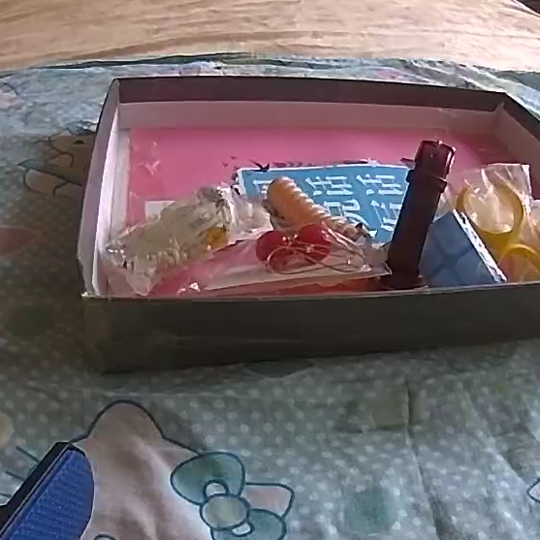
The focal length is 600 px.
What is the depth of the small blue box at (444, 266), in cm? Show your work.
Actual size: about 3.1 cm
Edges: (425, 280), (481, 243)
Size in the image = sqrt((481 - 425)^2 + (280 - 243)^2) = 67 px
Depth = focal length * actual size / size in the image = 600 * 3.1 / 67 = 27.8 cm
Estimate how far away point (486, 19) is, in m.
0.81
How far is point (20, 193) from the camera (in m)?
0.31
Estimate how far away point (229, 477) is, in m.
0.21
